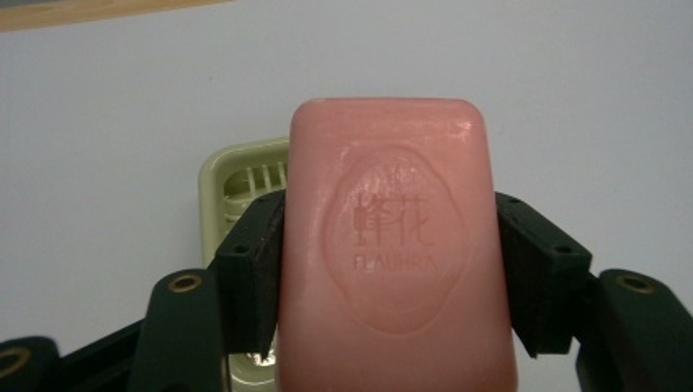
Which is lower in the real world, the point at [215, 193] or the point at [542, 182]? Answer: point at [542, 182]
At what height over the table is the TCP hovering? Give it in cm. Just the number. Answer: 8.8
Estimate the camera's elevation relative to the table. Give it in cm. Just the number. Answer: 19.0
